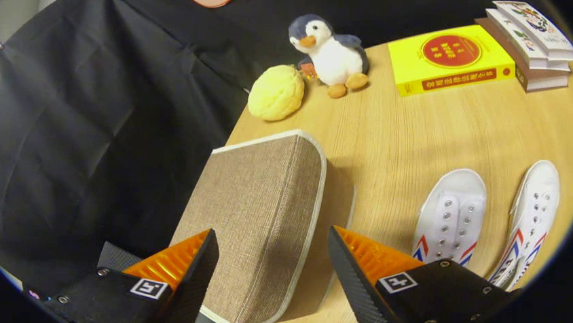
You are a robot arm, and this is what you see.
- Which is further off, the round yellow cushion located at (275, 92) or the yellow book located at (449, 59)?
= round yellow cushion
- Which is further off, the worktop located at (404, 132) or the storage box located at (255, 221)?
= worktop
- Tell me if the round yellow cushion located at (275, 92) would slide into a 200 millimetres opening without touching the sides. (Y/N)
= Y
- How far away does the stuffed penguin located at (333, 54) sit from the point where this was shot, in mm? Digits only.
= 451
- Please give distance of the storage box located at (255, 221) from the worktop located at (404, 132). Give it in mm. Digits only.
= 298
